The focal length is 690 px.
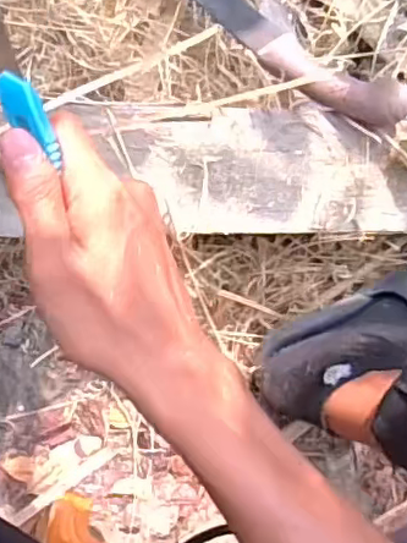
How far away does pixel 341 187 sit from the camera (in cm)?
59.8

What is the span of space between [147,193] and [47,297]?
0.07 metres

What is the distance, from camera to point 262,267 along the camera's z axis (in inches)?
27.01

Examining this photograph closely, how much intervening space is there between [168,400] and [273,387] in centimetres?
37.4

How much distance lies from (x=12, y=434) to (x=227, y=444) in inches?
20.03

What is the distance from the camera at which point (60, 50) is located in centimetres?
61.0

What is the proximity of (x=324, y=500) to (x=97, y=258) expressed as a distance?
0.430ft

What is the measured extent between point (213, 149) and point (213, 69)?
16.6 cm

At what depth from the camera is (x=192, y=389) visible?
281 mm

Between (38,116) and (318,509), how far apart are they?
19.4 centimetres

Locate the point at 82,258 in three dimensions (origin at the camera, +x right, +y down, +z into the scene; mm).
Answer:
(-48, -5, 270)

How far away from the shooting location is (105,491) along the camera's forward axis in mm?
731

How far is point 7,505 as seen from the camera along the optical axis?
722 mm

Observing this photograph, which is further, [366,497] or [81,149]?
[366,497]

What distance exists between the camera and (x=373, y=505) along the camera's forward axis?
747mm

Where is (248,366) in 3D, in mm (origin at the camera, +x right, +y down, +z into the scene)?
(44, 95, 716)

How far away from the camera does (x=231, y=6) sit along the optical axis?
63.7cm

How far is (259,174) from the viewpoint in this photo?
0.59 meters

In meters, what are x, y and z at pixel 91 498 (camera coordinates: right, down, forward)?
(-0.119, 0.236, 0.728)
